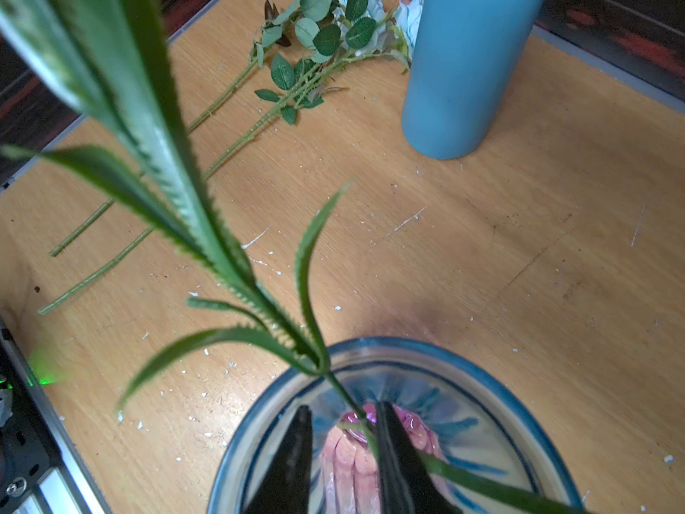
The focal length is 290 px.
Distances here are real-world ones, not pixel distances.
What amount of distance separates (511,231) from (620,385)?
6.29 inches

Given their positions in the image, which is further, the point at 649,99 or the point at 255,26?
the point at 255,26

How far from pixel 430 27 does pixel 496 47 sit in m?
0.053

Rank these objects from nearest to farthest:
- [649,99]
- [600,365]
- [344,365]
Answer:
[344,365], [600,365], [649,99]

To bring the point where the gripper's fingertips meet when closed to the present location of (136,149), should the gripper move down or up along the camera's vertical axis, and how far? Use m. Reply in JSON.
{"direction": "up", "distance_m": 0.071}

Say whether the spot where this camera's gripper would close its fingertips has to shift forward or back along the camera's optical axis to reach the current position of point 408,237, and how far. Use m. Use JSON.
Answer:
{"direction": "forward", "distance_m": 0.227}

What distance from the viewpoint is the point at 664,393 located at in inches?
10.40

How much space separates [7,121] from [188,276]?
0.376 meters

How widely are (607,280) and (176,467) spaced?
462 millimetres

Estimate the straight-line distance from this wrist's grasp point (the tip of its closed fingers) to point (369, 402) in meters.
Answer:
0.021

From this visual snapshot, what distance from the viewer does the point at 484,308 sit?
296 millimetres

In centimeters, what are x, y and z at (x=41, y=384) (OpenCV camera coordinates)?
(-33.8, 13.3, 31.6)

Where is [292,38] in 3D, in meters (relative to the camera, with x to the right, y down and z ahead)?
(-0.073, -0.295, 0.411)

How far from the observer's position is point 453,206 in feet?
1.072

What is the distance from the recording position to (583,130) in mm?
336

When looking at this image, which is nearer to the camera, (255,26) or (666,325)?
(666,325)

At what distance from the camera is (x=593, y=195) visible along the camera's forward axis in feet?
1.037

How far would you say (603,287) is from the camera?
0.292 m

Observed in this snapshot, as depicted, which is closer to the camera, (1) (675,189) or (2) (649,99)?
(1) (675,189)

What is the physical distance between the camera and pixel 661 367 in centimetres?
27.0

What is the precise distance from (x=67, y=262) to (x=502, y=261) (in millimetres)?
515

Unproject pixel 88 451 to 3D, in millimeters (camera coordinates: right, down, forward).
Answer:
(-265, 188, 294)

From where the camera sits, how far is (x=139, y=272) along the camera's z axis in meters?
0.340

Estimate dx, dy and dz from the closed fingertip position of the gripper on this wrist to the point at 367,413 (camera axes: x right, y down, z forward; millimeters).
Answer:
(12, 9, 22)

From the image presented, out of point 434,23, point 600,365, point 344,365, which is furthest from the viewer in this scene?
point 600,365

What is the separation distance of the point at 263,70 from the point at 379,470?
0.458 metres

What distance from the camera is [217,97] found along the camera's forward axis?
400mm
